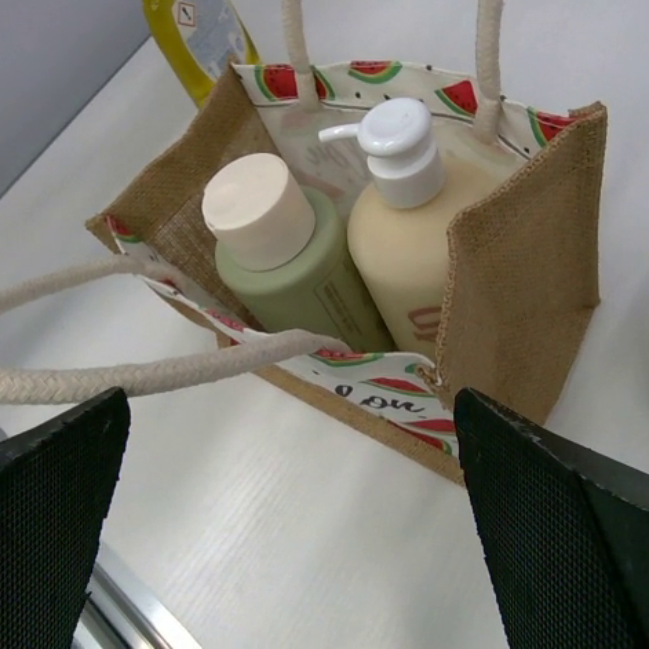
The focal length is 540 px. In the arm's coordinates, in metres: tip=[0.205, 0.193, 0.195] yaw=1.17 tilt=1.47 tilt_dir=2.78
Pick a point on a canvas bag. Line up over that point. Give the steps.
Canvas bag: pixel (524, 277)
Going straight down, the gripper lands at: (417, 536)
Gap right in the picture: about 0.077 m
Gap up in the picture: about 0.089 m
Picture right, in the arm's axes = (cos(yaw), sin(yaw)) = (cos(1.17), sin(1.17)) = (0.390, 0.921)
Picture up, in the arm's axes = (-sin(yaw), cos(yaw)) = (-0.921, 0.390)
Move = gap right * picture right + gap up * picture up = 0.077 * (0.390, 0.921) + 0.089 * (-0.921, 0.390) = (-0.052, 0.106) m
Goal = tip + move = (0.205, 0.193) + (-0.052, 0.106) = (0.153, 0.299) m
Length of the move = sqrt((-0.052)^2 + 0.106^2) = 0.118 m
Lined up to begin with (within 0.02 m)? 0.118 >= 0.02, so no
